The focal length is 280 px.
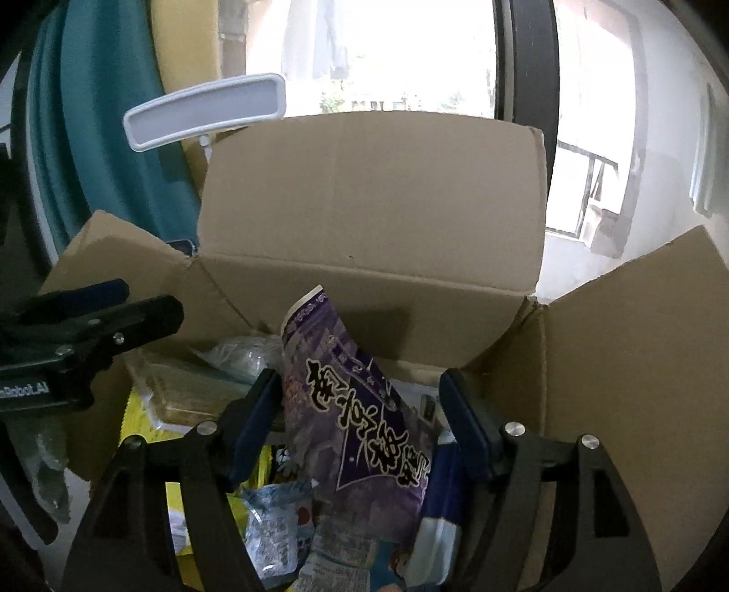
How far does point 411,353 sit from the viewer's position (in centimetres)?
24.6

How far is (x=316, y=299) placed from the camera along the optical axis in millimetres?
176

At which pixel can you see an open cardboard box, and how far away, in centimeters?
[373,201], 16.9 centimeters

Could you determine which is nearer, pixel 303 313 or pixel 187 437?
pixel 187 437

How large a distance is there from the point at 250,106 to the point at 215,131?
3.9 cm

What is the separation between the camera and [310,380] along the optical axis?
0.146 meters

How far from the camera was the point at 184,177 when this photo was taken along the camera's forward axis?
245 mm

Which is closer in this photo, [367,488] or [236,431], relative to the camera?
[236,431]

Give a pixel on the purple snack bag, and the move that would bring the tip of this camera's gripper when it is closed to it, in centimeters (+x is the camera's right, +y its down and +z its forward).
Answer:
(355, 410), offset (-0.4, 2.9, 2.5)

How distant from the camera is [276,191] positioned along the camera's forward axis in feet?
0.614

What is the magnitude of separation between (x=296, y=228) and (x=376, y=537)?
0.682ft

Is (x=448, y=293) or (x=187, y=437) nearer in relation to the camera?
(x=187, y=437)

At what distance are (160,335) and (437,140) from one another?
19.0 cm

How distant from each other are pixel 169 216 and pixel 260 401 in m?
0.311

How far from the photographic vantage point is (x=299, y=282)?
0.660ft

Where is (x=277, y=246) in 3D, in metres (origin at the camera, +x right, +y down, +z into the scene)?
(-0.059, -0.037, 0.192)

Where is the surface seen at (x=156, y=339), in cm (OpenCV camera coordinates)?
(-9.3, 1.9, 10.2)

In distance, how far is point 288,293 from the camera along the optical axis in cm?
21.8

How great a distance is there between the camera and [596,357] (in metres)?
0.093
